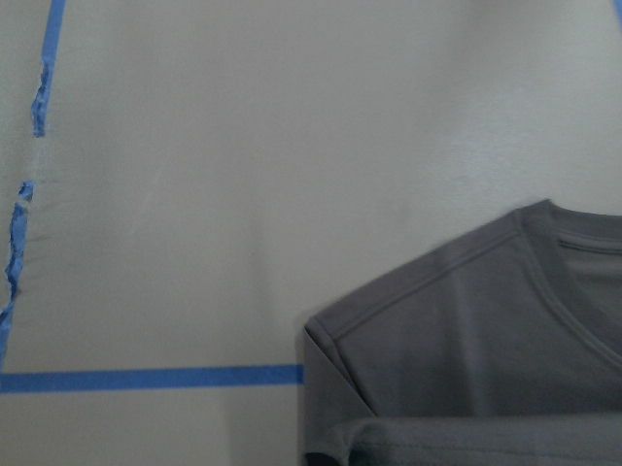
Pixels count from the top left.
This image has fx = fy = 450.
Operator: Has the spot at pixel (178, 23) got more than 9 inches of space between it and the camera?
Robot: yes
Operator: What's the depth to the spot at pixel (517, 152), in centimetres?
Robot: 28.3 centimetres
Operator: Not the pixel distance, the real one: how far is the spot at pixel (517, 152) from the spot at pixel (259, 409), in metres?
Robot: 0.216 metres
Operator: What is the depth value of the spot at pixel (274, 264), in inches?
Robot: 10.2 inches
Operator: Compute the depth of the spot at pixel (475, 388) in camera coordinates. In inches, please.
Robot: 9.4 inches
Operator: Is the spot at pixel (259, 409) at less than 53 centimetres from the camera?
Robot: yes
